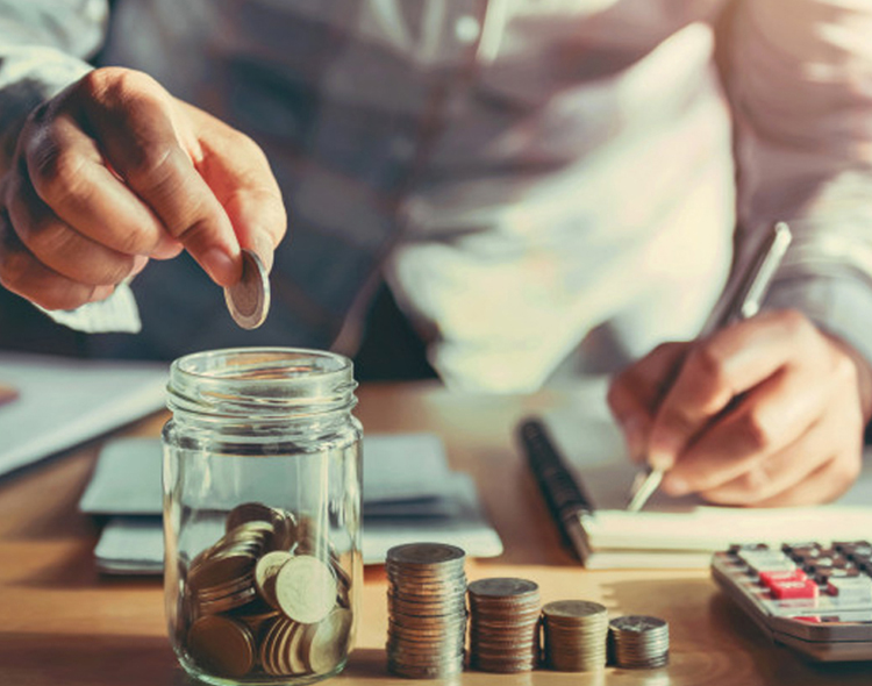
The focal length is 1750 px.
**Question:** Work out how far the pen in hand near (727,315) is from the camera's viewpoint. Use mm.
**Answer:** 756 mm, roughly.

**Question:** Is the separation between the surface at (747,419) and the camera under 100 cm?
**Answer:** Yes

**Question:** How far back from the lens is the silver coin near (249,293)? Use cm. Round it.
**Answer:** It's roughly 56 cm from the lens.

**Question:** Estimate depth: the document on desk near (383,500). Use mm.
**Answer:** That's 656 mm.

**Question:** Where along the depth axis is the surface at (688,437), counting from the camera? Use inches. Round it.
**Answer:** About 27 in.

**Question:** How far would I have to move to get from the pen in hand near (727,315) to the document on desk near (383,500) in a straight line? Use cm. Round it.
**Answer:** 19 cm or so.

